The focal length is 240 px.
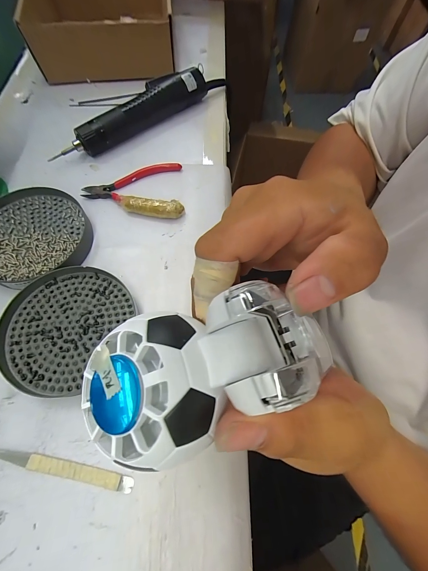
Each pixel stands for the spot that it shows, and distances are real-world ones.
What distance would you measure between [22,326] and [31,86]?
1.270 feet

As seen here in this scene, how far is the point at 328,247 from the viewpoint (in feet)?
0.311

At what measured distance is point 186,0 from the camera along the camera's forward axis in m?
0.487

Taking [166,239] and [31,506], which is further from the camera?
[166,239]

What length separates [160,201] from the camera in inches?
10.85

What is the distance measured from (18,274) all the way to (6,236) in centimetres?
5.3

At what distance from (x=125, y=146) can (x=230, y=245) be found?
30.8 centimetres

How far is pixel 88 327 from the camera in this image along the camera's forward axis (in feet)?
0.727

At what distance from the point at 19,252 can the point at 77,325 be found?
0.340ft

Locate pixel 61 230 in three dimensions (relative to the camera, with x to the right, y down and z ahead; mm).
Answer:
(-163, -59, 262)

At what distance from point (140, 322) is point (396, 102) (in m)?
0.293

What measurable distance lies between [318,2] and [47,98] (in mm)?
1921

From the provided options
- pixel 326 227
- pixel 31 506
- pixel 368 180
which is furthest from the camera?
pixel 368 180

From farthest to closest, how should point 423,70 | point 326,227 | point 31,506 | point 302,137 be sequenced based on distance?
point 302,137, point 423,70, point 31,506, point 326,227

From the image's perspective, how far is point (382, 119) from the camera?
9.28 inches

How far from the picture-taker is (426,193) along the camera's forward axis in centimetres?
19.9

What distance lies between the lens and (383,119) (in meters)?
0.235

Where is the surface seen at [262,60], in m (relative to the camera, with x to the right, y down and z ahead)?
(0.199, -0.928, 1.012)

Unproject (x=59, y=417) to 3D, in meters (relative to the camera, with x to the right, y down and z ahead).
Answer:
(-0.128, 0.109, 0.202)

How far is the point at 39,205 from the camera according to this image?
10.75 inches

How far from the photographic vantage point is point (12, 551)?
16.8cm

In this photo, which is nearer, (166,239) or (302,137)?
(166,239)

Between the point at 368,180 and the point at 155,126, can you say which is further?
the point at 155,126
